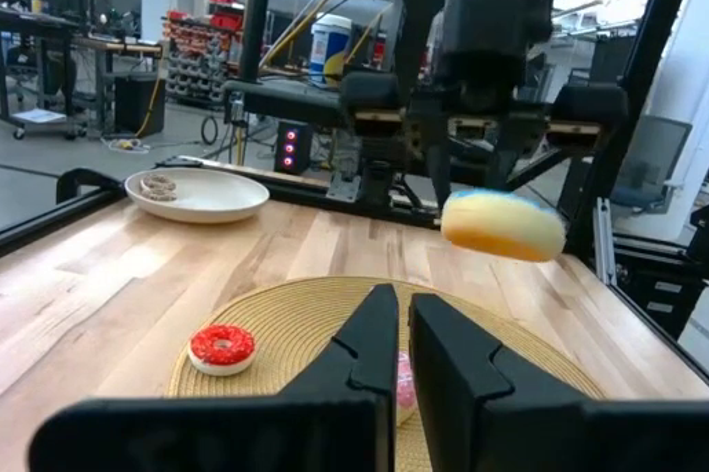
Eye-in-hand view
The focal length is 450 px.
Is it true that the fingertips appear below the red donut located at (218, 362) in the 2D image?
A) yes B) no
B)
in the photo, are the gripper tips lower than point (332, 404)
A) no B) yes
A)
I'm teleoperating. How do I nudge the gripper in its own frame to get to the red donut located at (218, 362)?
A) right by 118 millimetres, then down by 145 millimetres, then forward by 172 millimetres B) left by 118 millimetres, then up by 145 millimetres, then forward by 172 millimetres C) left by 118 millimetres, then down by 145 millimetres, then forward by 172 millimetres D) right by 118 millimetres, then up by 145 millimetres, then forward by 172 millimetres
C)
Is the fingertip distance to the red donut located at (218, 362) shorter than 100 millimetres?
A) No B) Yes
A)
